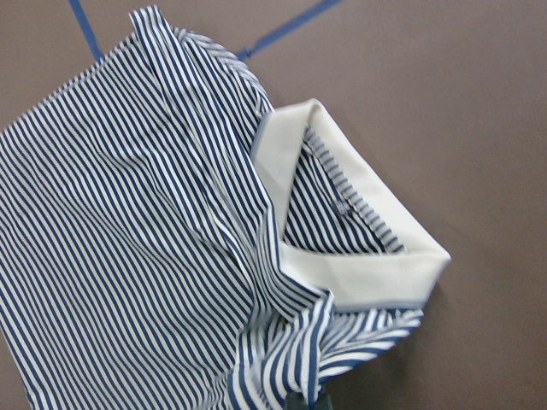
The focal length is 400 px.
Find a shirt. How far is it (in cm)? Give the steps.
Position in the image: (206, 254)
Opposite edges: (24, 381), (332, 120)
Apparent span = √((332 - 24)² + (381 - 120)²) = 404 px
Physical span ≈ 35.0 cm
Depth = focal length · physical span / apparent span = 400 · 35.0 / 404 = 34.7 cm
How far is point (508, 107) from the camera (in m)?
0.299
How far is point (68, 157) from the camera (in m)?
0.363
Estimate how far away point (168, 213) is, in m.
0.334
